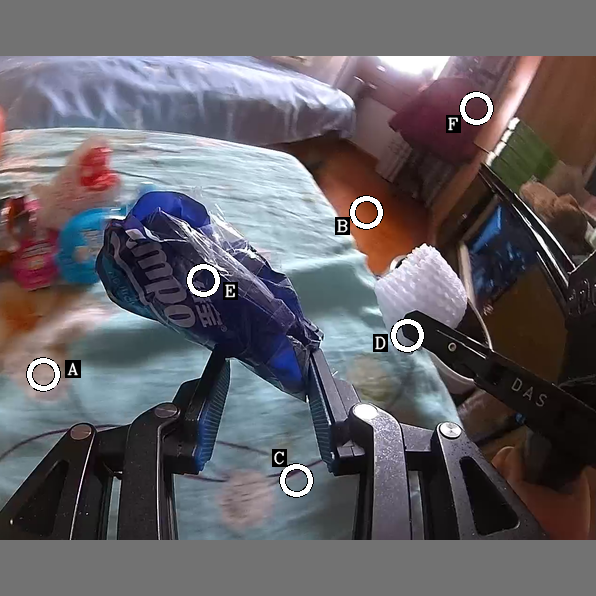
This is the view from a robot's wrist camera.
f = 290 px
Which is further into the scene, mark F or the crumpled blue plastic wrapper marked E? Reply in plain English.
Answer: Farther: mark F
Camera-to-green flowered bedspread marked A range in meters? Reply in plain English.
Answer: The camera is 0.106 m from the green flowered bedspread marked A.
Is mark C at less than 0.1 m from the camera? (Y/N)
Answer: N.
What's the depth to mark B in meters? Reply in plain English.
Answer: 1.599 m, roughly.
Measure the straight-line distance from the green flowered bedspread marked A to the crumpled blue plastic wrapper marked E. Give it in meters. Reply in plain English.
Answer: My estimate is 0.115 m.
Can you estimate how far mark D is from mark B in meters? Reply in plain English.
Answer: It's about 1.554 m.
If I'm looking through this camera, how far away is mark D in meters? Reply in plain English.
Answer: The camera is 0.170 m from mark D.
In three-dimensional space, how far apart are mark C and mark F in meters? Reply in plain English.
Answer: Roughly 2.261 m.
